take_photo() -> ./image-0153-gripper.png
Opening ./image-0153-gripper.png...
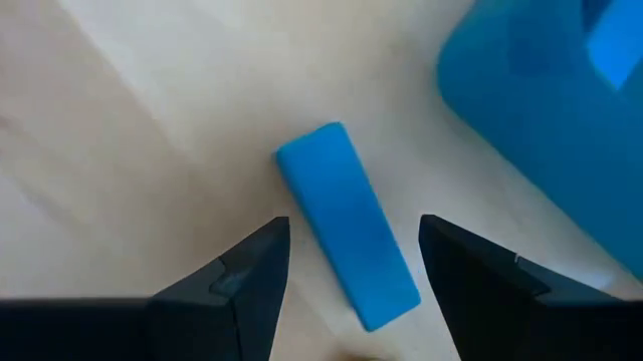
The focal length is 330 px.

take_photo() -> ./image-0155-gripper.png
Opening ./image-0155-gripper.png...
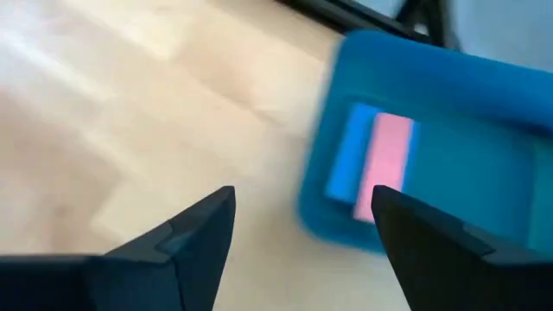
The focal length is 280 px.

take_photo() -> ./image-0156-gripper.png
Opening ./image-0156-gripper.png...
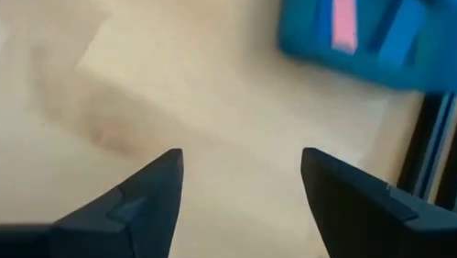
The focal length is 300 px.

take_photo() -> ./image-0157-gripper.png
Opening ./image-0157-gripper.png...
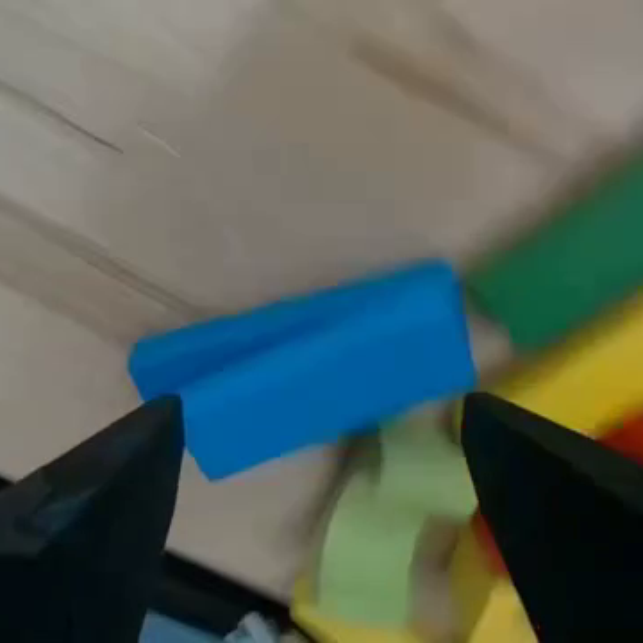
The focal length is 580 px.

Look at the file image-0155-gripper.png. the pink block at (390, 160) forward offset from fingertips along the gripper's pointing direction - 7.9cm.
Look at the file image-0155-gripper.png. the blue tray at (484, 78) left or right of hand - Right.
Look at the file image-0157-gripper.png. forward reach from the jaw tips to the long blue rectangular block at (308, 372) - 3.1cm.
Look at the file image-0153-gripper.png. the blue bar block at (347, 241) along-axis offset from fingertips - 1.0cm.
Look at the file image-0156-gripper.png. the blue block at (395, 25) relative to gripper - 16.0cm right, then 3.4cm up, then 20.9cm forward.
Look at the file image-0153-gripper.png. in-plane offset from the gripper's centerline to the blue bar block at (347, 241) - 0.1cm left, then 0.8cm down.
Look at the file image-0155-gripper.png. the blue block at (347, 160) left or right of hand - Right.
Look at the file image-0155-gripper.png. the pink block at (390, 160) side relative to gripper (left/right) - Right.
